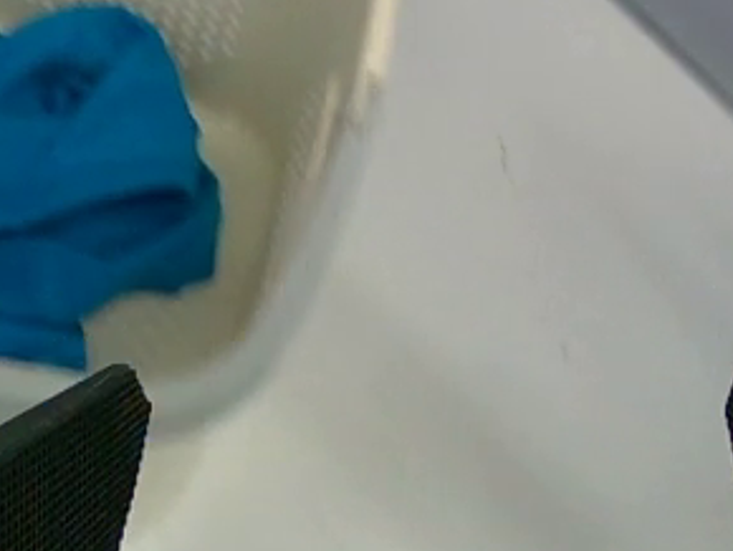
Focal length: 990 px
### How much more depth does point column 499, row 228 have than point column 137, row 127?
How much farther point column 499, row 228 is than point column 137, row 127 from the camera: 4.3 inches.

### Say the depth of point column 476, row 377.
The camera is separated from point column 476, row 377 by 20.1 inches.

### Of point column 390, row 127 and point column 152, row 99, which is a longer way from the camera?
Given point column 390, row 127 and point column 152, row 99, the farther one from the lens is point column 390, row 127.

